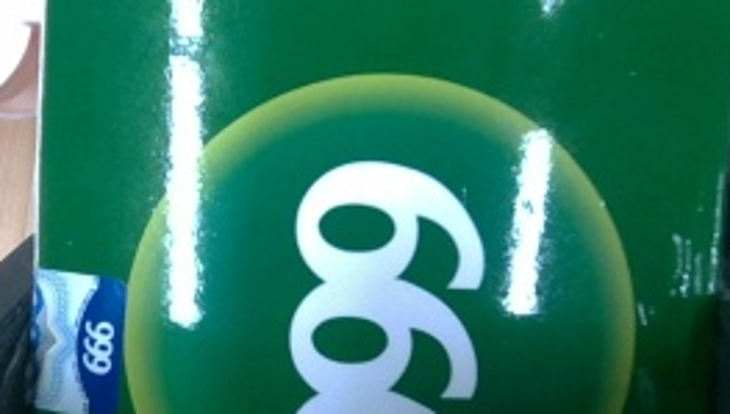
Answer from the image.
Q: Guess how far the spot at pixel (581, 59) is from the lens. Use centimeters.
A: Approx. 7.1 cm.
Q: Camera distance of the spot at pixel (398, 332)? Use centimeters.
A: Approx. 7.0 cm.
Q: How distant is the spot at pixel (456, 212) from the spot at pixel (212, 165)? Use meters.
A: Approx. 0.028 m.
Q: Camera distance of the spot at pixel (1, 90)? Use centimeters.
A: Approx. 18.4 cm.
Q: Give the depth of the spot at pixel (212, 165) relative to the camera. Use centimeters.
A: Approx. 6.7 cm.
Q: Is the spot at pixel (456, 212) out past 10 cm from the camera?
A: No.
